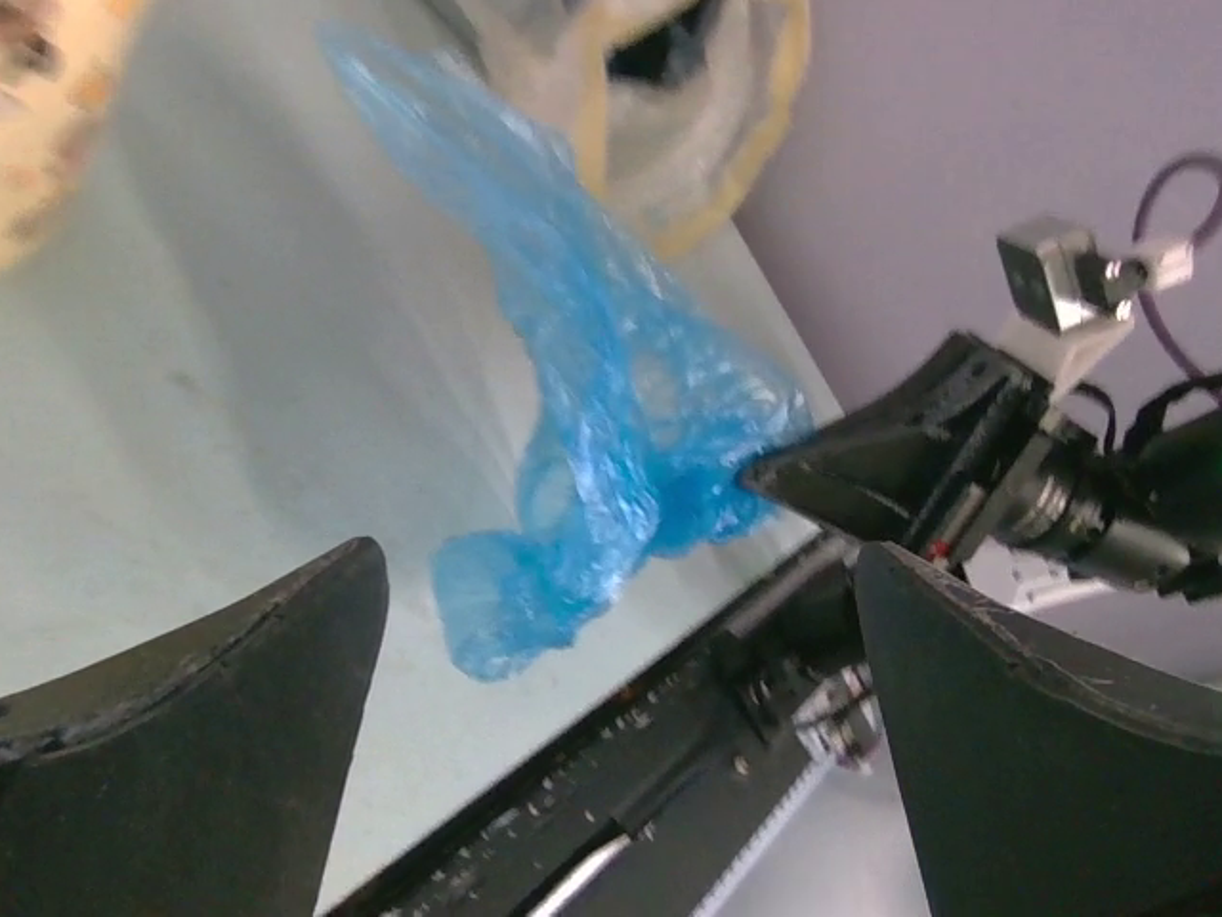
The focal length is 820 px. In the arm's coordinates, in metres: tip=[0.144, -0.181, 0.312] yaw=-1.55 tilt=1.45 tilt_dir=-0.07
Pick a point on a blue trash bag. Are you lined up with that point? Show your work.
Blue trash bag: at (669, 400)
Going straight down, the gripper lands at: (190, 789)
Error right in the image ~ 0.097 m
Error up in the image ~ 0.130 m
Image right, in the arm's axes = (cos(yaw), sin(yaw)) = (cos(-1.55), sin(-1.55)) = (0.021, -1.000)
Image up, in the arm's axes = (-sin(yaw), cos(yaw)) = (1.000, 0.021)
Move = error right * image right + error up * image up = 0.097 * (0.021, -1.000) + 0.130 * (1.000, 0.021) = (0.132, -0.094) m
Target = tip + move = (0.144, -0.181) + (0.132, -0.094) = (0.276, -0.275) m
Length of the move = sqrt(0.132**2 + (-0.094)**2) = 0.162 m
Lined up (within 0.02 m)? 0.162 >= 0.02, so no
